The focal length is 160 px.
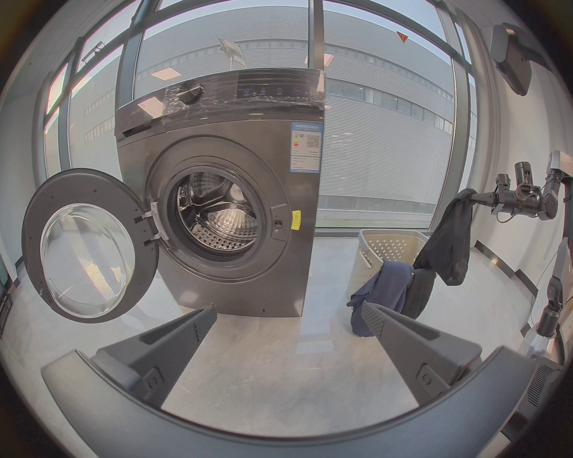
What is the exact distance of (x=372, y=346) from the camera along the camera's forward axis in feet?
1.644

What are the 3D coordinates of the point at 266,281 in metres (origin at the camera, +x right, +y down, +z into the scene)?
(-0.071, 0.182, 0.511)

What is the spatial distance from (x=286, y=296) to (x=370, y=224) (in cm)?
117.1

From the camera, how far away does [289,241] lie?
1.424ft

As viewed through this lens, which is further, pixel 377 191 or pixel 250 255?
pixel 377 191

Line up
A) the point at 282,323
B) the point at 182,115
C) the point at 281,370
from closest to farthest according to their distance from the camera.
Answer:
the point at 182,115 → the point at 281,370 → the point at 282,323

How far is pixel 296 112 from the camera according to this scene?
0.918 feet

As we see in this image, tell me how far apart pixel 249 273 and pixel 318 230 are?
88.7 centimetres

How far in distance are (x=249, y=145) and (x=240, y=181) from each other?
87 millimetres

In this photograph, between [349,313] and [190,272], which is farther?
[349,313]

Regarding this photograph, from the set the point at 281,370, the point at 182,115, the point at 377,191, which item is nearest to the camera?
the point at 182,115

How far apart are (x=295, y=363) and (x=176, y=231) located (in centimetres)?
63.7

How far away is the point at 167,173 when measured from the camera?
342 millimetres

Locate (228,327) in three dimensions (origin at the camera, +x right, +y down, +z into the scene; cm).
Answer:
(-25.4, 43.3, 58.2)

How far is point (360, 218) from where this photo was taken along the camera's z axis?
133.0 centimetres

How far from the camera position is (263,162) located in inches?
13.21

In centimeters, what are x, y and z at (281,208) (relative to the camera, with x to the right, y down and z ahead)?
(-1.4, -5.1, 39.4)

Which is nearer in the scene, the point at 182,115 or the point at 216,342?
the point at 182,115

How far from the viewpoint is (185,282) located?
52.8 cm

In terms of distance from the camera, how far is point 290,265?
0.476 metres

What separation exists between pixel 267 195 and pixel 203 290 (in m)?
0.466

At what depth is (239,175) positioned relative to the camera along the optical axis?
1.163 feet

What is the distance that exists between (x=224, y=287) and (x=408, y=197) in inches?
65.74
